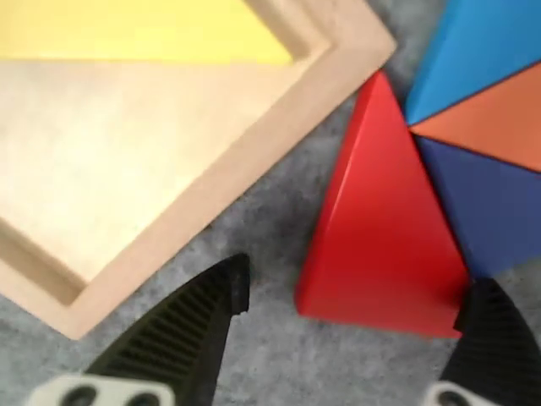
Question: Depth-wise, which is further back, pixel (461, 355) or pixel (270, 249)?
Answer: pixel (270, 249)

Question: From the viewpoint of this shot, is the red triangle at (381, 220) under 5.5 cm away? Return a boolean.
Answer: false

Question: Estimate, in the real 3D scene, the distance from pixel (30, 16) to the red triangle at (381, 220). Give it in centimeters.
Answer: 9.8 cm

